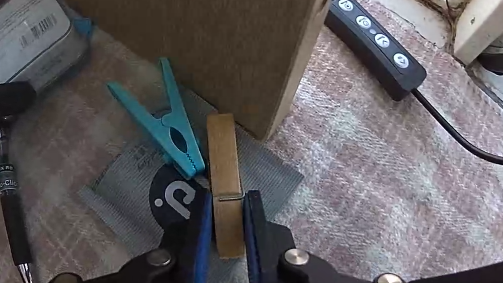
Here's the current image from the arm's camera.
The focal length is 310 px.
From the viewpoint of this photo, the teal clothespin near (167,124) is 12.4 centimetres away.
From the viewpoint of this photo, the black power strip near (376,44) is 13.3 centimetres away.
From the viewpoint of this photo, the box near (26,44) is 13.0 centimetres away.
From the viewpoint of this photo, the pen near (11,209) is 12.6 centimetres away.
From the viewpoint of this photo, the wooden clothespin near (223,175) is 11.9 centimetres away.
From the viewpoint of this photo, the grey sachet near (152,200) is 12.5 centimetres away.
